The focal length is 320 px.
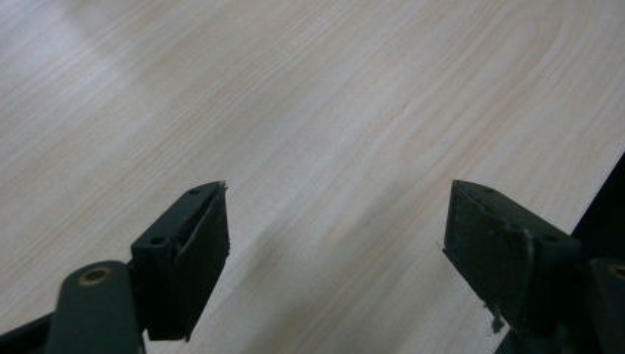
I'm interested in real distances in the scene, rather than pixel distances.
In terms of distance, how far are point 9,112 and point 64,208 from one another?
0.213 ft

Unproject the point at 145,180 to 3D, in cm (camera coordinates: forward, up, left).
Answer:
(13.8, -0.1, 7.3)

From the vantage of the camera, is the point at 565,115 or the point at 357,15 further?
the point at 357,15

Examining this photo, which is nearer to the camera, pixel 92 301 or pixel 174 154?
pixel 92 301

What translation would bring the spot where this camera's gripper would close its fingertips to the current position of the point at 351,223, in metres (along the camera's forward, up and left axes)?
(0.013, -0.011, -0.006)

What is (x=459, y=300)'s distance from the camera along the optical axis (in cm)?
11.4

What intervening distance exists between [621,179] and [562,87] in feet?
0.150

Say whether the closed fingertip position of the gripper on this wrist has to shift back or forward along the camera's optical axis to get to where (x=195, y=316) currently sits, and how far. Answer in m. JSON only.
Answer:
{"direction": "back", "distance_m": 0.040}

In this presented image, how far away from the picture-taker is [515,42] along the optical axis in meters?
0.155

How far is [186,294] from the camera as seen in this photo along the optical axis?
70 millimetres

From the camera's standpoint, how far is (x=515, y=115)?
0.140 meters

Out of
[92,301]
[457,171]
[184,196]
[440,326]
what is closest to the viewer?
[92,301]

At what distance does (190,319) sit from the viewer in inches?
2.80

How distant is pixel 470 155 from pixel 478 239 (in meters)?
0.065

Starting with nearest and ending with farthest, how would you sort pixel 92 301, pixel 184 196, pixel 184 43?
pixel 92 301
pixel 184 196
pixel 184 43

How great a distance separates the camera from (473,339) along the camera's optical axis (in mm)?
109

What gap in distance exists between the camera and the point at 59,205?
0.446 feet

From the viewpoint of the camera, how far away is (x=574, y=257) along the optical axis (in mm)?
62

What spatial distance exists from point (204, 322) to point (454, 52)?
162mm

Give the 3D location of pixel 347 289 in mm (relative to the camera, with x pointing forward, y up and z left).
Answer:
(117, -41, -13)

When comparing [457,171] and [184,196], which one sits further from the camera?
[457,171]

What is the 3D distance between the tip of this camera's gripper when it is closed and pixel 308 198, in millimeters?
21

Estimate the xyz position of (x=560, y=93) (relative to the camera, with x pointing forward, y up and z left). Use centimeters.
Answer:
(14.3, 3.8, -11.2)

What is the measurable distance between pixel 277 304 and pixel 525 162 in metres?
0.115

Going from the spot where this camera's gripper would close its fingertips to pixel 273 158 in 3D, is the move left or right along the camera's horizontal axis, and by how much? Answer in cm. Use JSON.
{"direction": "left", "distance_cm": 2.6}

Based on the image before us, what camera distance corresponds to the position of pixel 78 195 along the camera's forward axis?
137 millimetres

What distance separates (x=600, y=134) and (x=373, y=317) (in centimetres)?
12.3
